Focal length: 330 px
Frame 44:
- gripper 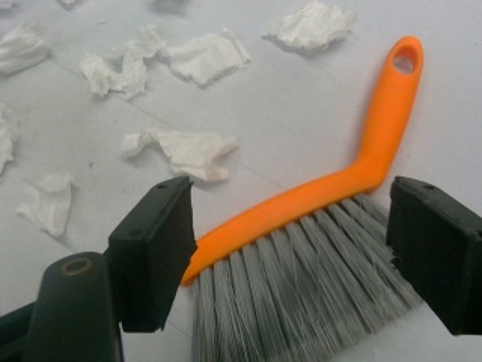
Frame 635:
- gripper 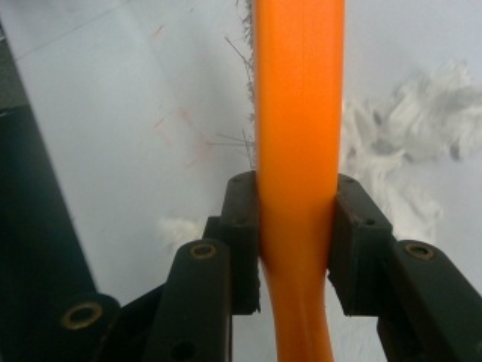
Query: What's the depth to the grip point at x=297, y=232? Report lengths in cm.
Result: 8.9
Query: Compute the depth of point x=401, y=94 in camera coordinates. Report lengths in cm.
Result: 22.7
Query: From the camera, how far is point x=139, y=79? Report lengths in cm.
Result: 26.1
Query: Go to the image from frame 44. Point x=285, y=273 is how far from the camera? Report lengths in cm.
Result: 15.5
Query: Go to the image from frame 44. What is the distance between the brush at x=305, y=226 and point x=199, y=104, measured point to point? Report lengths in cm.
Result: 10.7
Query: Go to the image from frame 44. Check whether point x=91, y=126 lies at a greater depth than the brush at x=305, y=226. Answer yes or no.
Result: yes
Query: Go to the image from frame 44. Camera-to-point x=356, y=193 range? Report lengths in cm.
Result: 16.6
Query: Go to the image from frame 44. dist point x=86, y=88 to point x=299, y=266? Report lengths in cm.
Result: 18.4
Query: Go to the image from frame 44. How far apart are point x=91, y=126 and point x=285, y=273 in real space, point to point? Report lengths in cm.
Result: 15.5
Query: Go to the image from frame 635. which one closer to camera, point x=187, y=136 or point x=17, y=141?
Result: point x=187, y=136
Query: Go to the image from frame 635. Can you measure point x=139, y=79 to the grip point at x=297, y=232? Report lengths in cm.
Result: 21.8
